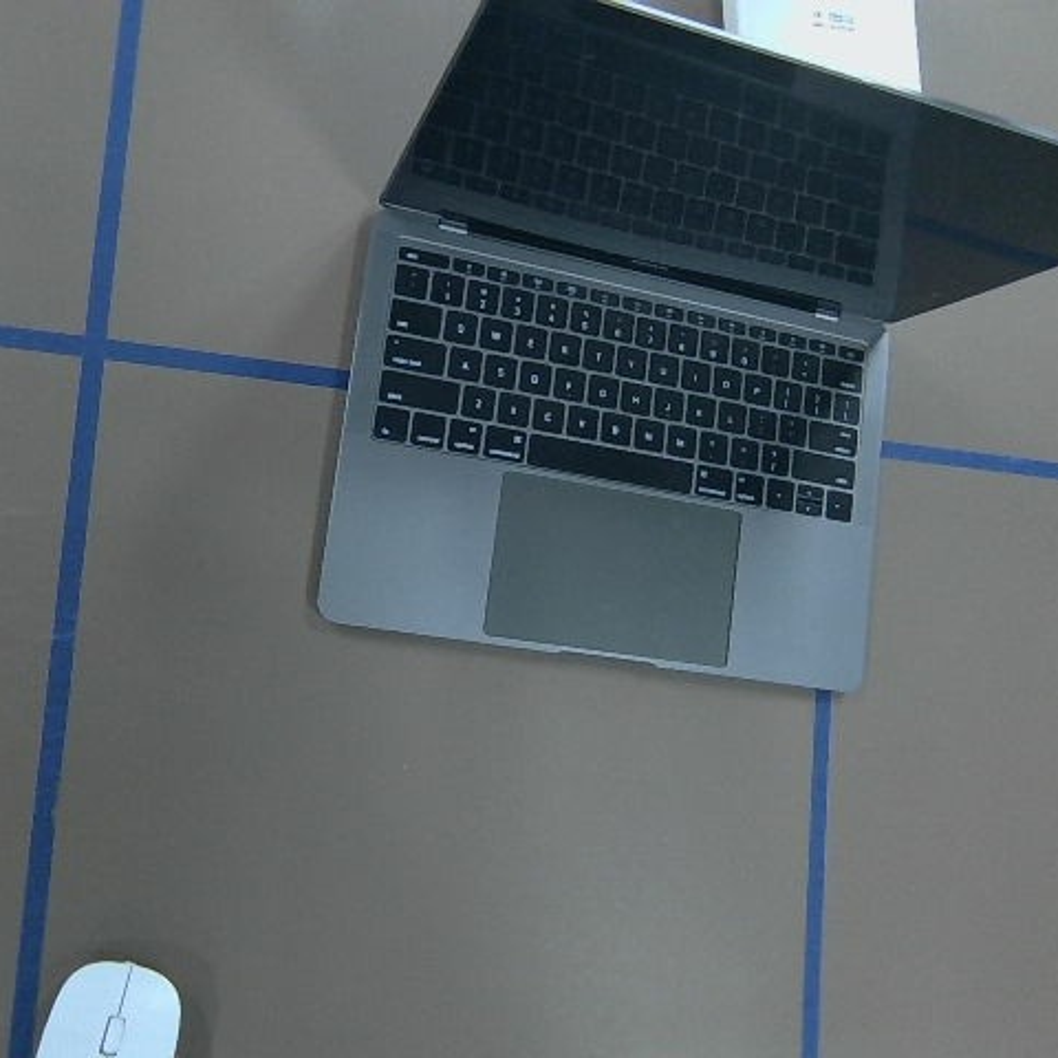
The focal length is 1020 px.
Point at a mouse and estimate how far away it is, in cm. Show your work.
Location: (117, 1008)
Edges: (51, 1009), (179, 1009)
Apparent size = 179 - 51 = 128 px
Actual size ≈ 5.4 cm
Distance = focal length · actual size / apparent size = 1020 · 5.4 / 128 = 43.0 cm
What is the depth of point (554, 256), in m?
0.542
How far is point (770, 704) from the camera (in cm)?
55.9
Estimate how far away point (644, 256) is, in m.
0.539
